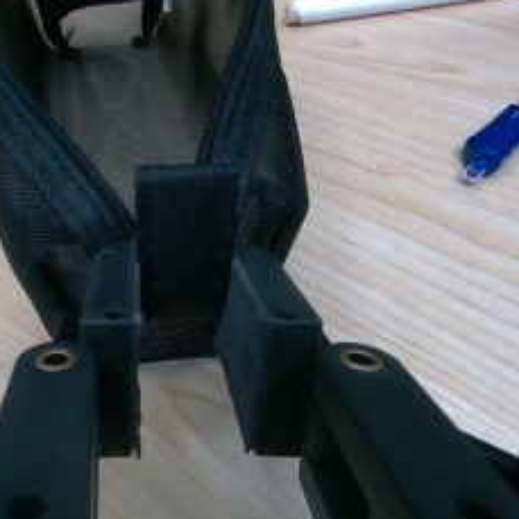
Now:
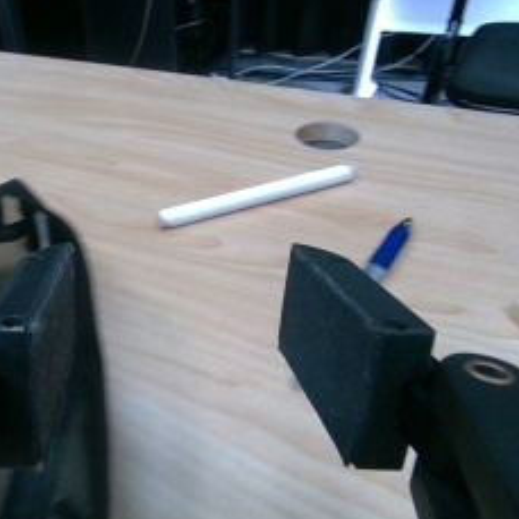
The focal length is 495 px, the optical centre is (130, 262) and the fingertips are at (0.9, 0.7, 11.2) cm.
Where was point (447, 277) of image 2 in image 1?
out of view
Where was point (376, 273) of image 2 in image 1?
out of view
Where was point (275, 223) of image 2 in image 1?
[427, 29]
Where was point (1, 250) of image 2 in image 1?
[111, 18]
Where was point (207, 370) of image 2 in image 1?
[354, 159]
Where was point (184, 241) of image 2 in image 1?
[316, 39]
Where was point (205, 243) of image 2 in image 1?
[341, 42]
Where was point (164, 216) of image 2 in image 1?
[295, 8]
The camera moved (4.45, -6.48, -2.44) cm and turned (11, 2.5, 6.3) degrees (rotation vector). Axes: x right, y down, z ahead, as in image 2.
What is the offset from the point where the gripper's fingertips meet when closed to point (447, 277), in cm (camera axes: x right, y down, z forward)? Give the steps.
Match in image 1: out of view, so can't triangulate
Depth ~ 27.0 cm
Right of the camera ~ 17.5 cm
Down from the camera ~ 0.9 cm
From the fingertips = (right, down, depth) - fingertips = (17.5, 0.9, 27.0) - (0.9, 0.7, 11.2) = (16.6, 0.2, 15.8) cm
Between the fingers? no
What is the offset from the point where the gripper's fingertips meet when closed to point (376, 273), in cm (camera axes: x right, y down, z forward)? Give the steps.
Match in image 1: out of view, so can't triangulate
Depth ~ 26.3 cm
Right of the camera = (x - centre x) * depth / focal length = (376 - 130) * 26.3 / 495 = 13.1 cm
Down from the camera = (y - centre y) * depth / focal length = (273 - 262) * 26.3 / 495 = 0.6 cm
From the fingertips = (right, down, depth) - fingertips = (13.1, 0.6, 26.3) - (0.9, 0.7, 11.2) = (12.2, -0.1, 15.1) cm
Between the fingers? no
